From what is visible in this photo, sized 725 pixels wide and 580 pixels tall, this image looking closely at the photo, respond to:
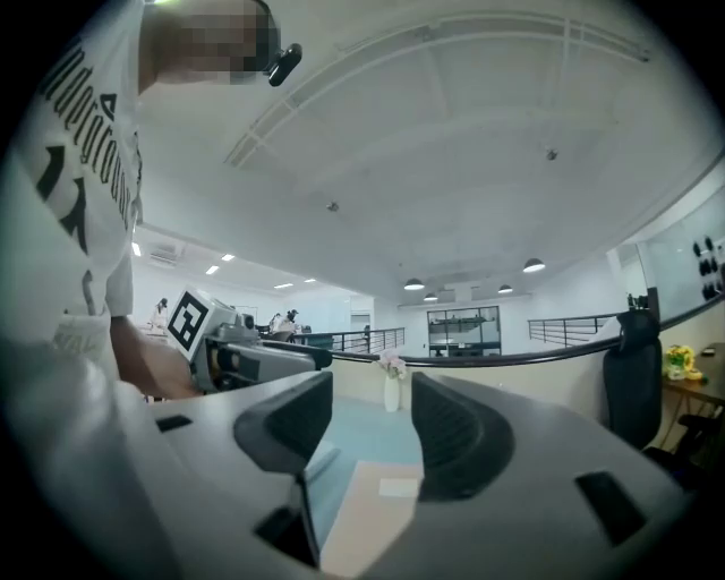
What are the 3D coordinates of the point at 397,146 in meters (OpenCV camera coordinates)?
(0.383, -2.001, 2.013)

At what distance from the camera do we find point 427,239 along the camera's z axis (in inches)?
167.40

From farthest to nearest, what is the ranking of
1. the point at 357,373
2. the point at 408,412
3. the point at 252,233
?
1. the point at 252,233
2. the point at 357,373
3. the point at 408,412

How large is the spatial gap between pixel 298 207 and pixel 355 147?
1.471m

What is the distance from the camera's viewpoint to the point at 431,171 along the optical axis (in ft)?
7.828

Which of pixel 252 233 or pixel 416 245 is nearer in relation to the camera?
pixel 252 233

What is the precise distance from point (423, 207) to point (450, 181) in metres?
0.775

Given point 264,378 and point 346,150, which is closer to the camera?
point 264,378

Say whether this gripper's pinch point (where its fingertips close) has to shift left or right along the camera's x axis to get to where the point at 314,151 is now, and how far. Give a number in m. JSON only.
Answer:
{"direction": "left", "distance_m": 0.808}

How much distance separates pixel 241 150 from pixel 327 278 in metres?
2.801

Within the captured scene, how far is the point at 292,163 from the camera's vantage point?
86.84 inches

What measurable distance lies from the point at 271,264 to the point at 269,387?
3097 millimetres

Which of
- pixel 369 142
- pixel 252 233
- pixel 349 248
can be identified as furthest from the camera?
pixel 349 248

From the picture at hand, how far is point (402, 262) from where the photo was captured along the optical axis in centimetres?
539.1

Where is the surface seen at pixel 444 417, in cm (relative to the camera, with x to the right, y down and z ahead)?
(3.5, 6.1, 6.4)

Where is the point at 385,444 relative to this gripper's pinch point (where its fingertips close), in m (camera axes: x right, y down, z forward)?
(0.064, 0.525, 0.386)

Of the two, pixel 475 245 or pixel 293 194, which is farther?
pixel 475 245

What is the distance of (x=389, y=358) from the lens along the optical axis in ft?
2.602

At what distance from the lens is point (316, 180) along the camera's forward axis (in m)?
2.577

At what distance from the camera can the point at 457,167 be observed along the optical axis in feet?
7.326

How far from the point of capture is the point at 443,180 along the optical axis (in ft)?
8.301

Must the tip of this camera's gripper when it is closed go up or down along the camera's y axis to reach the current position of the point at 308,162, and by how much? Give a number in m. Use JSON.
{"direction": "up", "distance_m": 1.991}

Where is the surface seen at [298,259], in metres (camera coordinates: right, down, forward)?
(-1.359, -0.517, 3.079)

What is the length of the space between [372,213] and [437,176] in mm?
1471

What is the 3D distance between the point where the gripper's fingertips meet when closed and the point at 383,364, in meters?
0.753

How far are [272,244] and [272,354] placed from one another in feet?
9.897

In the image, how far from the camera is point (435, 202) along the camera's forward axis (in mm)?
3040
